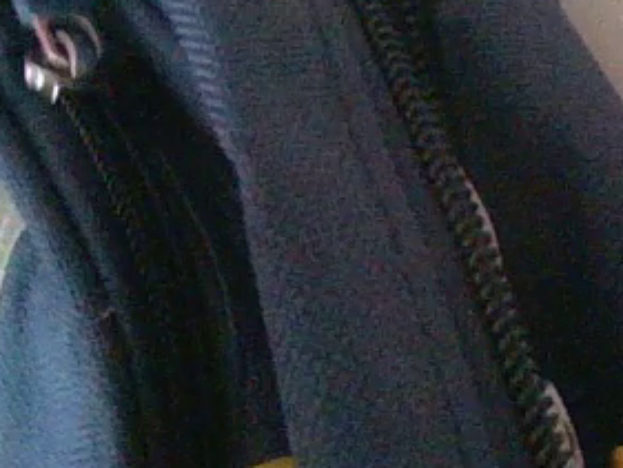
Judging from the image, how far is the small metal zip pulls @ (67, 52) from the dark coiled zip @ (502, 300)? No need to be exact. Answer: About 8 centimetres.
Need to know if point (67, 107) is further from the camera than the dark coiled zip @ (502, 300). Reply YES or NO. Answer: YES
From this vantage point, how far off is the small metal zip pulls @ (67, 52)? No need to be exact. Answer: It's 14 centimetres away.
